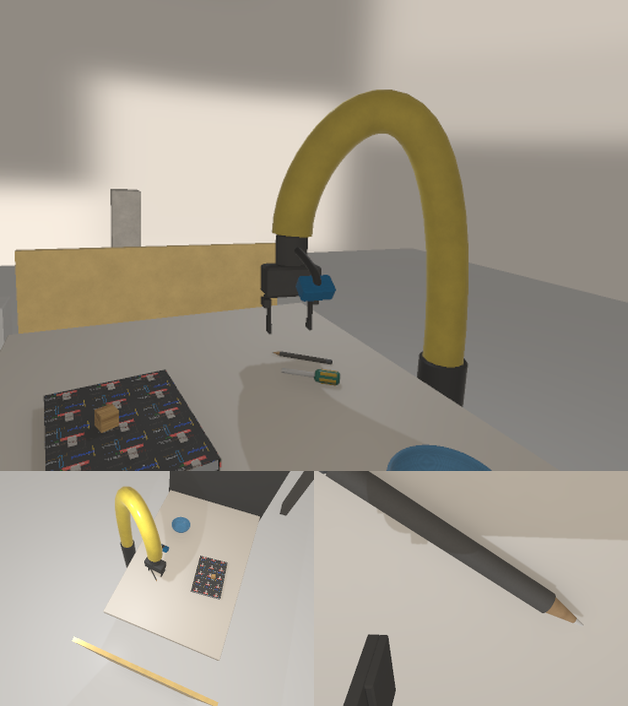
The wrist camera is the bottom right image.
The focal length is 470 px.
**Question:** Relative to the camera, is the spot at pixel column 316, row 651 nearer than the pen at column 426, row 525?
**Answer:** no

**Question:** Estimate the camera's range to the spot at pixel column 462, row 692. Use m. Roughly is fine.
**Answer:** 0.22 m

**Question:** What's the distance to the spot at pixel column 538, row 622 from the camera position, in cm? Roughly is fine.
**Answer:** 19 cm

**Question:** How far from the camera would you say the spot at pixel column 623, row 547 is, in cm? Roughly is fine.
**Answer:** 17 cm

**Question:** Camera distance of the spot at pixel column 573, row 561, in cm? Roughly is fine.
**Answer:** 18 cm

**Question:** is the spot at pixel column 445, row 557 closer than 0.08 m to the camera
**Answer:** no

